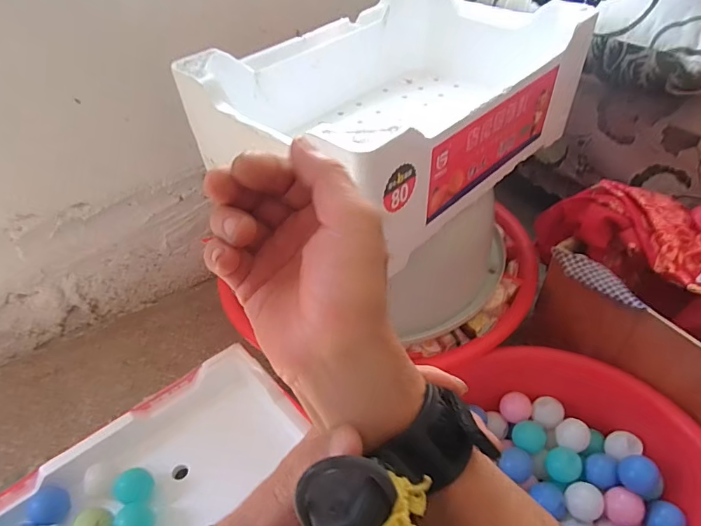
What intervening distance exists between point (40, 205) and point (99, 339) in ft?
1.082

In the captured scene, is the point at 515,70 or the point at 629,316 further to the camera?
the point at 515,70

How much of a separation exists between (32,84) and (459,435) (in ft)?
3.044

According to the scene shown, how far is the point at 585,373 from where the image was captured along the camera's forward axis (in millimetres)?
726

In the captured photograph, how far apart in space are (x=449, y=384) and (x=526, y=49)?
74.1 cm

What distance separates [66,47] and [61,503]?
0.740 metres

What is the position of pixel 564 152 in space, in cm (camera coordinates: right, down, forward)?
(51.4, -26.0, 109.9)

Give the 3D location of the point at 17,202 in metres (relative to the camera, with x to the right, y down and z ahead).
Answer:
(-0.605, -0.106, 0.860)

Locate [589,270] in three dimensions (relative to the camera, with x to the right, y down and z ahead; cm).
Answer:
(39.7, 1.6, 73.9)

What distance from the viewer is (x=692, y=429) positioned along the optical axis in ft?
2.054

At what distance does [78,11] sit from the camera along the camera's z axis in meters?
0.799

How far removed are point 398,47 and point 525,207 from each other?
0.607 meters

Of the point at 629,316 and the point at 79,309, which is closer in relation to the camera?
the point at 629,316

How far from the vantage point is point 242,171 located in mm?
213

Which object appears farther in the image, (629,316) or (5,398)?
(5,398)

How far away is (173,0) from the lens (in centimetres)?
85.1

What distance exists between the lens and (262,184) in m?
0.223

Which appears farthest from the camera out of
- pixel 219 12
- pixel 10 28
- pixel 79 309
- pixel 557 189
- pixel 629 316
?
pixel 557 189

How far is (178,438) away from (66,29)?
27.85 inches

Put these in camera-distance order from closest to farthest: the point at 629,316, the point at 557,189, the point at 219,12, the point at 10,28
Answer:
1. the point at 629,316
2. the point at 10,28
3. the point at 219,12
4. the point at 557,189

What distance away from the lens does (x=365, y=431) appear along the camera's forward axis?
19.5cm

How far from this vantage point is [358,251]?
7.62 inches

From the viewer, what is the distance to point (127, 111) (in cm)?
90.1
